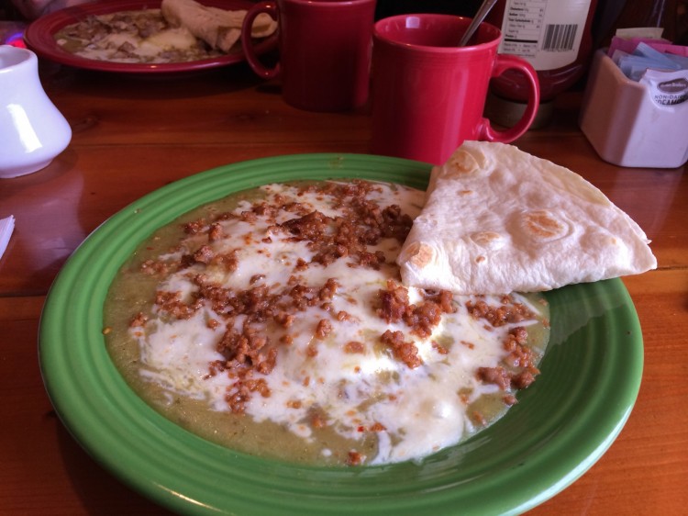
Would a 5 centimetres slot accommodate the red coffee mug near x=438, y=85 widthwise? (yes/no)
no
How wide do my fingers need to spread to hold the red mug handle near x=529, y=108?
Something like 3.7 centimetres.
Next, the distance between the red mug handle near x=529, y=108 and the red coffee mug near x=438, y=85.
That's roughly 7.2 centimetres.
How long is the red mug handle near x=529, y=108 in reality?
It comes to about 5.8 centimetres.
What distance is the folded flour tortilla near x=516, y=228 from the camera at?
It's about 49.1 centimetres away.
